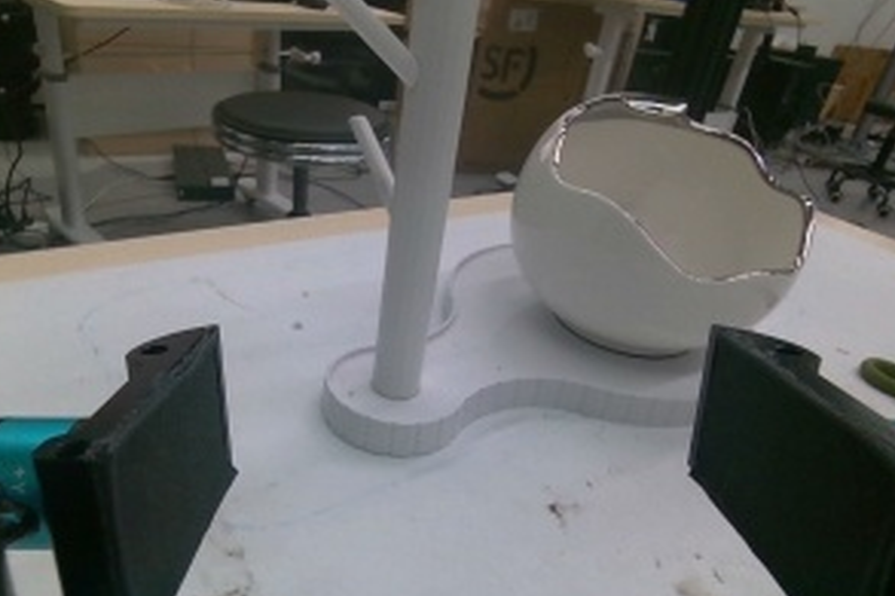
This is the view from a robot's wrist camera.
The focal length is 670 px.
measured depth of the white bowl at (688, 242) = 0.359 metres
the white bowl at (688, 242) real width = 0.122 metres
